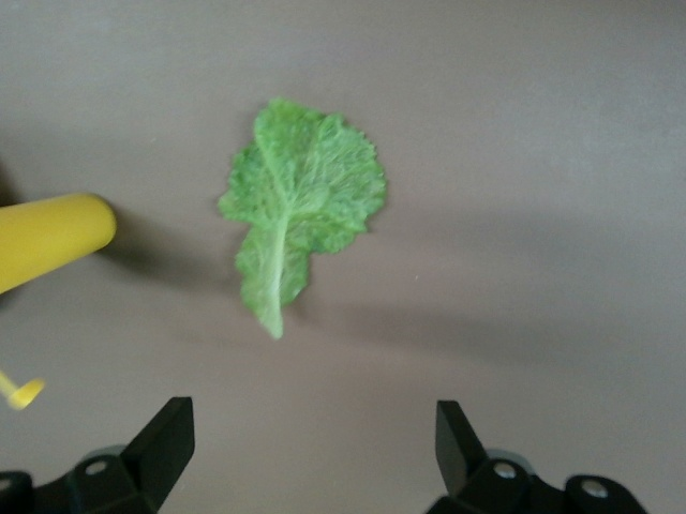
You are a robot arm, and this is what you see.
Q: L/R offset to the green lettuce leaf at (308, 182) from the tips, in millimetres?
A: left: 16
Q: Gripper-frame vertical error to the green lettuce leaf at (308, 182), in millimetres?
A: up: 99
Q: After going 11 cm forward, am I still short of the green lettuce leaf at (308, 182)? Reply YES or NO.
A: YES.
